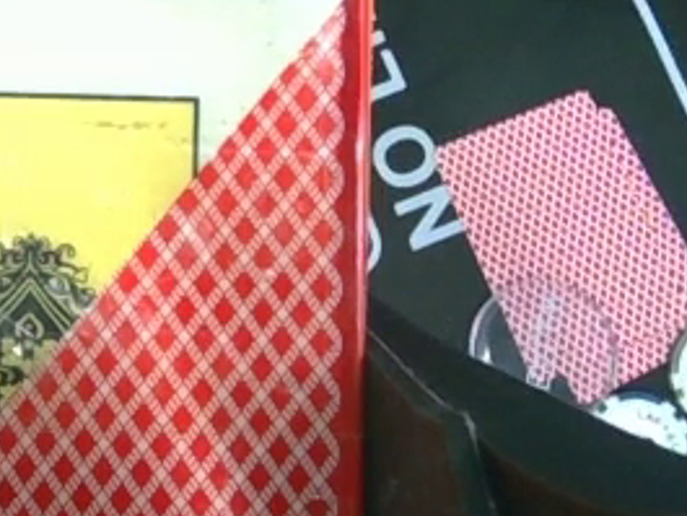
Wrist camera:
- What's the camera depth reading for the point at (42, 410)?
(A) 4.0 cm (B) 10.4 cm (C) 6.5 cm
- B
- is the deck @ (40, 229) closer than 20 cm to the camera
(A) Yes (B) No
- A
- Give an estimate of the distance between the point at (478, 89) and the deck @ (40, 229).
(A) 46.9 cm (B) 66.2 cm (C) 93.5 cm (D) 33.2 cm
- D
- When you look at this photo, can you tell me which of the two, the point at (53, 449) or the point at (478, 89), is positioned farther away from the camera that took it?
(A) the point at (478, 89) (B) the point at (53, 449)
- A
